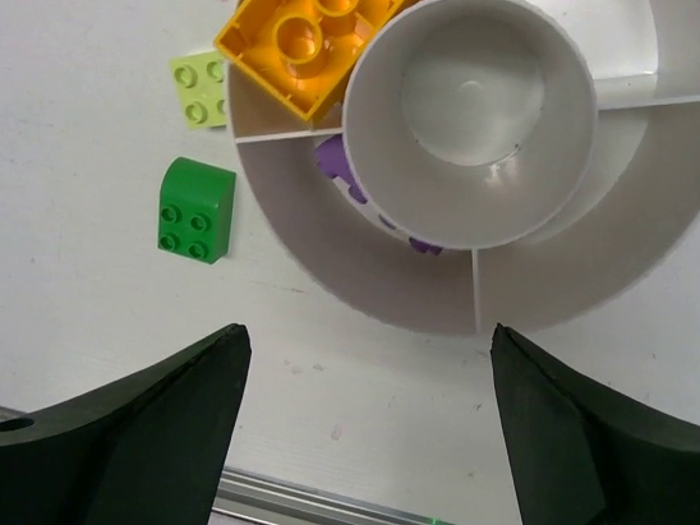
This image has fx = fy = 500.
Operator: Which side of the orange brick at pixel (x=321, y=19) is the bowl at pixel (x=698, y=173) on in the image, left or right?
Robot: Right.
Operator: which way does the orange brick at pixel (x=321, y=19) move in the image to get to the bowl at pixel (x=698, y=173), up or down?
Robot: Down.
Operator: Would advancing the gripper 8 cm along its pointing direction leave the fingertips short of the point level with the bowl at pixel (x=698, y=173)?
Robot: No.
